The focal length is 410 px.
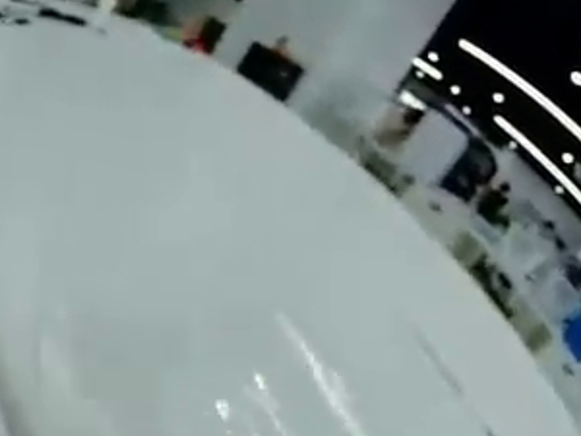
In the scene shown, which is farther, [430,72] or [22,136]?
[430,72]

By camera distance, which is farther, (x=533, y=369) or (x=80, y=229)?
(x=533, y=369)

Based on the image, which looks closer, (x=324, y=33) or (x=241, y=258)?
(x=241, y=258)

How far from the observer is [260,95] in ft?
4.238

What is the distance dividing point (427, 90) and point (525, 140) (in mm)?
1580

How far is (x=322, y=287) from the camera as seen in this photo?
40.1cm

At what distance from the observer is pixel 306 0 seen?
2.593 meters

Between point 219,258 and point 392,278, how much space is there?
12.42 inches

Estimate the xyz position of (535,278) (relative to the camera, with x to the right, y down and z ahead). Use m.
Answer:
(1.516, 0.261, 2.171)

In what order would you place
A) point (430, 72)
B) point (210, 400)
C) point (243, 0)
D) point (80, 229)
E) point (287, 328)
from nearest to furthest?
point (210, 400) → point (80, 229) → point (287, 328) → point (243, 0) → point (430, 72)

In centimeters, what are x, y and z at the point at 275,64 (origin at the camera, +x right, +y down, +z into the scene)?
(-4.8, -98.7, 251.8)

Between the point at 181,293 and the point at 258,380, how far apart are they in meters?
0.078

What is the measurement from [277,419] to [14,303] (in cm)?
16.4

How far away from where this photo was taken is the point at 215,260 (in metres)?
0.322

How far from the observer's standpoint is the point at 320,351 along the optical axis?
1.008ft

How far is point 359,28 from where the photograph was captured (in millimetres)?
2546

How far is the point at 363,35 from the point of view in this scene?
261.5cm

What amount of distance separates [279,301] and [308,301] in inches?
1.57

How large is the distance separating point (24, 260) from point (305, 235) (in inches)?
13.03

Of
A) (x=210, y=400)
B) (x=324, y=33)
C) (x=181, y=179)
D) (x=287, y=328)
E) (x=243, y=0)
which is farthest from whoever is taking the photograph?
(x=243, y=0)

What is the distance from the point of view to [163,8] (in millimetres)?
4846

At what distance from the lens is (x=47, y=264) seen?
8.21 inches

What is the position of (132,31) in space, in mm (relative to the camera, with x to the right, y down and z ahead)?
(-483, -659, 1224)
